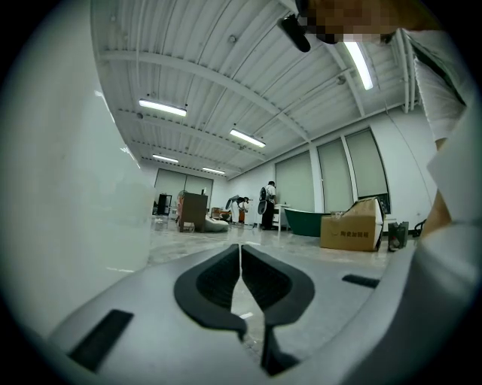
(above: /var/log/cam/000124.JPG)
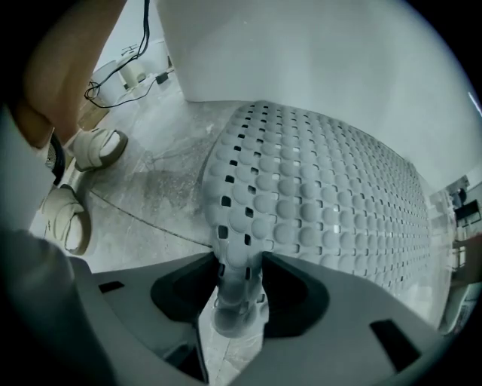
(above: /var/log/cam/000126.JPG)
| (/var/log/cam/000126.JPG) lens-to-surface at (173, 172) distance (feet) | 0.5 |
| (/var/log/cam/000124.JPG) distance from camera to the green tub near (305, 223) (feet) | 8.3 |
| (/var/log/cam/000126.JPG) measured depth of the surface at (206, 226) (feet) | 0.4 |
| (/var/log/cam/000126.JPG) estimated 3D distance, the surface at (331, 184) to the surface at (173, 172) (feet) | 0.8 |
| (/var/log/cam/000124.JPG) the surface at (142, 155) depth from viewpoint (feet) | 15.8 |
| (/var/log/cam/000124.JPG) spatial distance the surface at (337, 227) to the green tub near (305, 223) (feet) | 4.0 |
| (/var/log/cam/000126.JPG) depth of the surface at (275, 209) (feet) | 0.4 |
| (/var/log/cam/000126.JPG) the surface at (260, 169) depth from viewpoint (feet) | 0.4 |
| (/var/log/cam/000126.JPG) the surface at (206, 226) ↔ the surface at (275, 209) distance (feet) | 0.3 |
